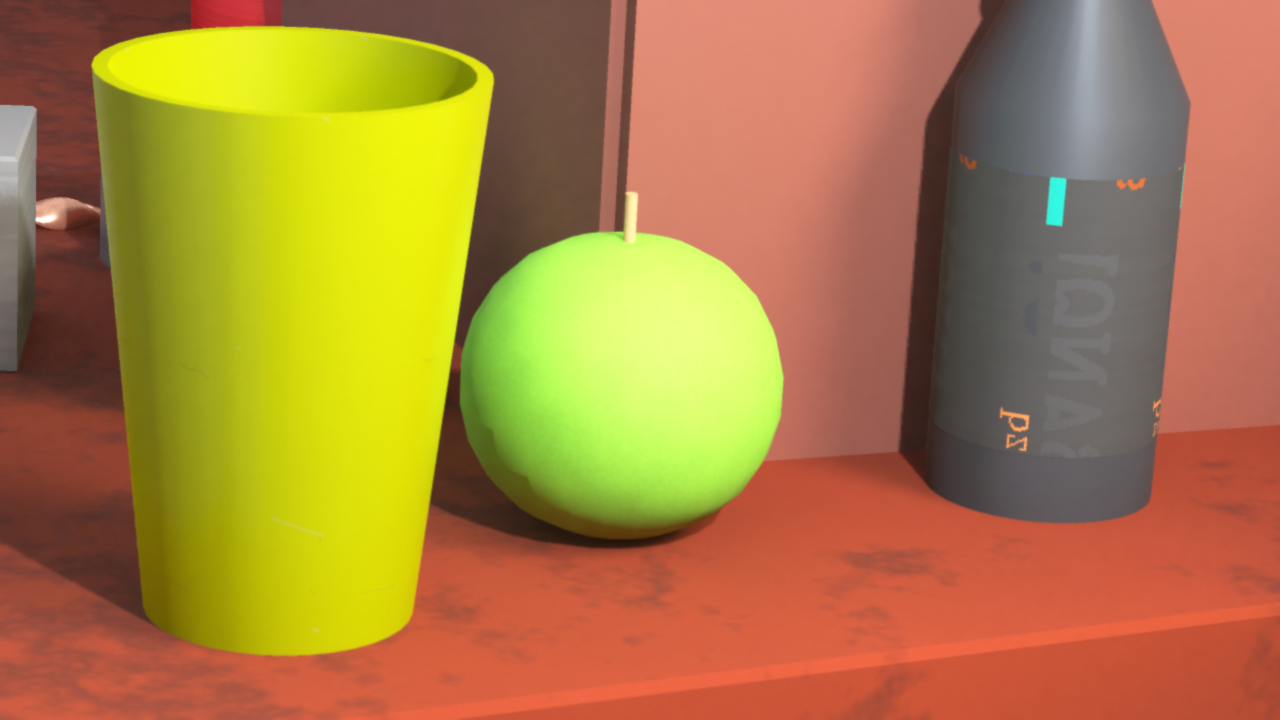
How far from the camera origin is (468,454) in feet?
2.710

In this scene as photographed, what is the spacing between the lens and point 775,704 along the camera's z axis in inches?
28.17

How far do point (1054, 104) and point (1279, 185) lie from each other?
0.338ft

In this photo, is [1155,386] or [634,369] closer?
[634,369]

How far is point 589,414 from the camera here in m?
0.745

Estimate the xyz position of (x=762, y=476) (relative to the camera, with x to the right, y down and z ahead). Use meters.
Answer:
(0.027, 0.026, 0.823)

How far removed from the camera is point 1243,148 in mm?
854

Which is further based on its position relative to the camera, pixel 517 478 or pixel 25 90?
pixel 25 90

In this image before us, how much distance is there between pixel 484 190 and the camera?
2.887ft

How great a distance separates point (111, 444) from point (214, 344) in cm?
14.3

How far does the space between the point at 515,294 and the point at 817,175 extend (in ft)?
0.295

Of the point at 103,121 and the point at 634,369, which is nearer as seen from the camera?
the point at 103,121

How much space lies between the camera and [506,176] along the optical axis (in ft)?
2.836

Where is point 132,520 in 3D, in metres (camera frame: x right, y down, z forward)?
(-0.106, 0.033, 0.773)

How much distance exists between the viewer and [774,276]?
2.691ft

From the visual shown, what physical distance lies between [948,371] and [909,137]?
0.177ft

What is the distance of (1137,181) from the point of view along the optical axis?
0.784 m

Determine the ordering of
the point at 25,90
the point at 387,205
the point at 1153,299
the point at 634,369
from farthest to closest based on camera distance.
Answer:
the point at 25,90 → the point at 1153,299 → the point at 634,369 → the point at 387,205

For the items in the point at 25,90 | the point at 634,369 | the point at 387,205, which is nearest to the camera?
the point at 387,205

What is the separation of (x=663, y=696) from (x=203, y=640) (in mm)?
88

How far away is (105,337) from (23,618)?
187mm

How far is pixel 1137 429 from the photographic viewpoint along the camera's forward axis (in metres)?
0.805

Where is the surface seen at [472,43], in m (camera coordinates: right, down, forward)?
(-0.040, -0.075, 0.882)
